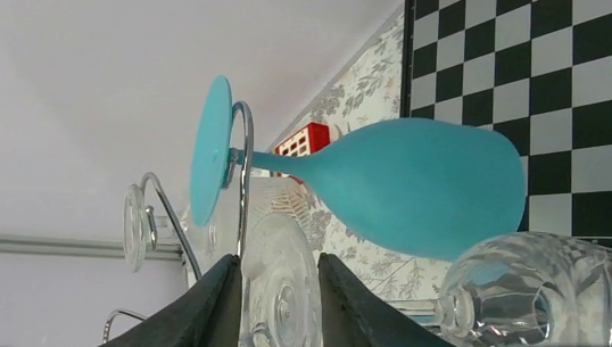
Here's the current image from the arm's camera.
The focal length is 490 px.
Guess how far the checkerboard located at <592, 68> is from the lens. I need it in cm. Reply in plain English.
Relative to the camera, the checkerboard located at <592, 68> sits at a depth of 40.8 cm.
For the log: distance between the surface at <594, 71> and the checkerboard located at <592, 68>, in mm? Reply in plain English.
The surface at <594, 71> and the checkerboard located at <592, 68> sit about 3 mm from each other.
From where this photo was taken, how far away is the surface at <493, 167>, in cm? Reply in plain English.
Looking through the camera, the surface at <493, 167> is about 26.8 cm away.
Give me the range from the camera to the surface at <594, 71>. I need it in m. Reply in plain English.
Measured from the camera, the surface at <594, 71> is 0.407 m away.
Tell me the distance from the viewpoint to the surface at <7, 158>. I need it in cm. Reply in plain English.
Measured from the camera, the surface at <7, 158> is 74.3 cm away.
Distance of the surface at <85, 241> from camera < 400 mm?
no
